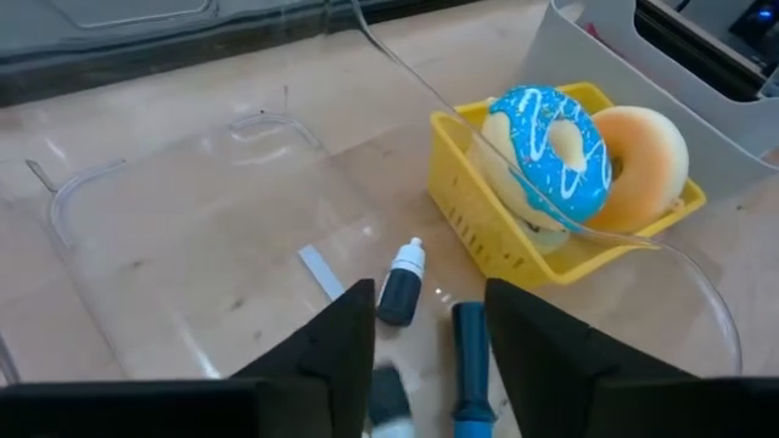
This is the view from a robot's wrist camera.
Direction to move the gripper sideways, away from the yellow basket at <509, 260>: left.
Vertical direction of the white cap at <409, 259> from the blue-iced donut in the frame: down
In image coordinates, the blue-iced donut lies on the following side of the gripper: right.
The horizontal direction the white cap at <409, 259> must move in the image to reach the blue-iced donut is right.
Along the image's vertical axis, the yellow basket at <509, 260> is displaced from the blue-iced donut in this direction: down.
